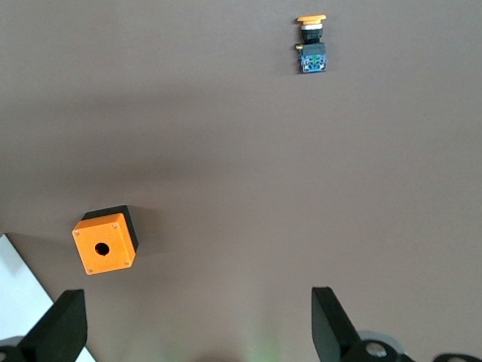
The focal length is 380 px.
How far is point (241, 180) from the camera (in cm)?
61.0
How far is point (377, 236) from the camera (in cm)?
64.1
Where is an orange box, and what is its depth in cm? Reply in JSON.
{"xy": [104, 235], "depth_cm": 56.9}
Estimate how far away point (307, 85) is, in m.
0.567
